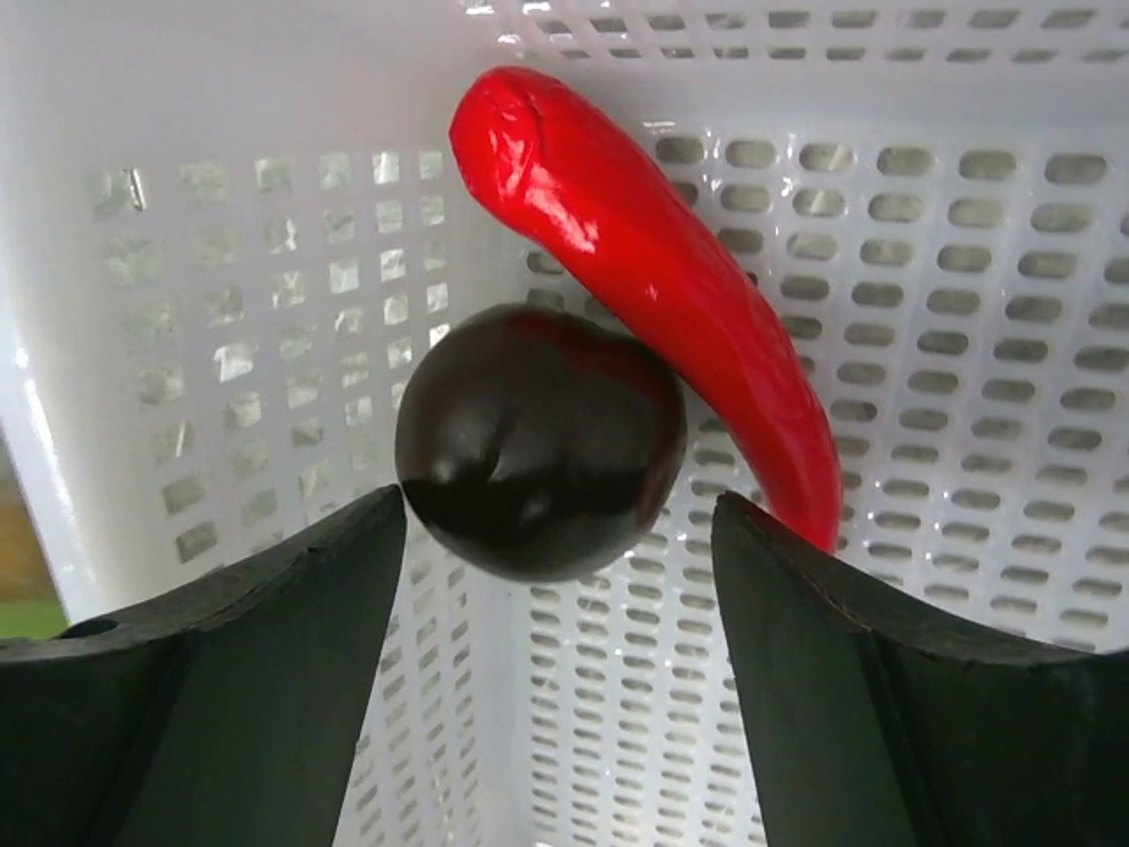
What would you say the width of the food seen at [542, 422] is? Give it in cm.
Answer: That'd be about 6 cm.
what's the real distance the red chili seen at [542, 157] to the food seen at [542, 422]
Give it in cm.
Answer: Estimated: 5 cm.
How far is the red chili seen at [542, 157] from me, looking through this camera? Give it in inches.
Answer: Maybe 5 in.
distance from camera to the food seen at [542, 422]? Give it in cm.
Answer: 13 cm from the camera.
